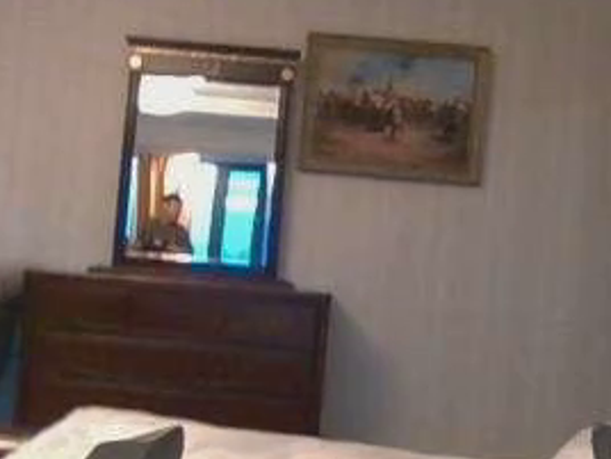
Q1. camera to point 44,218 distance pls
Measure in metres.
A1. Roughly 3.813 m.

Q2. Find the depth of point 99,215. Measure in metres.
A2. Somewhere near 3.813 m.

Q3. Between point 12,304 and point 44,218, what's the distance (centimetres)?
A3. ~48.9 cm

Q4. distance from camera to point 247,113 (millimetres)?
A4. About 3800 mm from the camera.

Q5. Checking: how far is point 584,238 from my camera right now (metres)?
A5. 3.806 m or so.

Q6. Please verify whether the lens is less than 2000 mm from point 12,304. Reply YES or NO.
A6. NO

